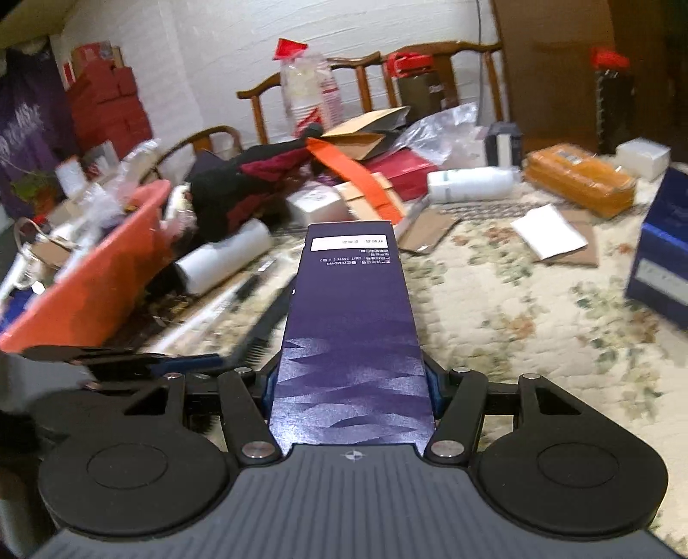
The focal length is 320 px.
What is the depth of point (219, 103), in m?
1.304
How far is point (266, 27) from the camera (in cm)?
103.7
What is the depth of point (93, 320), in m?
0.234
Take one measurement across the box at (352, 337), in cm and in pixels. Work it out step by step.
Real span ~ 4.9 cm
Edge pixels: (283, 337), (416, 338)
Span in the image = sqrt((416 - 283)**2 + (338 - 337)**2) = 133 px
